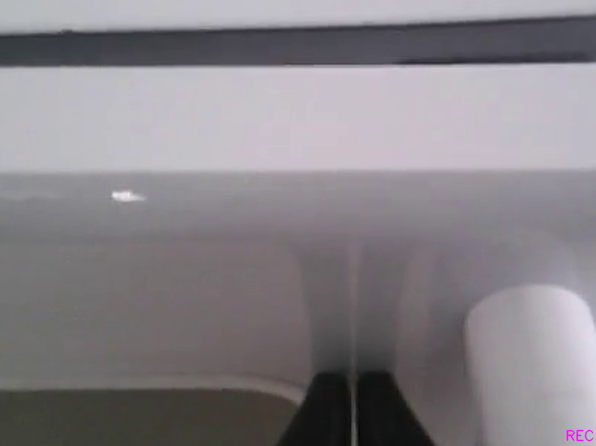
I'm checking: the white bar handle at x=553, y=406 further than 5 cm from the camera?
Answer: yes
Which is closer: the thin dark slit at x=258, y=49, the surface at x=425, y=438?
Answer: the surface at x=425, y=438
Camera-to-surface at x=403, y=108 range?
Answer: 9.9 cm
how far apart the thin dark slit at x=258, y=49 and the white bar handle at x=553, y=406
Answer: 8.0 cm
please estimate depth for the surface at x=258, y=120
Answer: 10.0 cm
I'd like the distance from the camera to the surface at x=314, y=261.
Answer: 10.0 cm
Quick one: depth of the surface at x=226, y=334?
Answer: 11.1 cm
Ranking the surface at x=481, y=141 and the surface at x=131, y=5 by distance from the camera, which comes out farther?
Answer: the surface at x=131, y=5
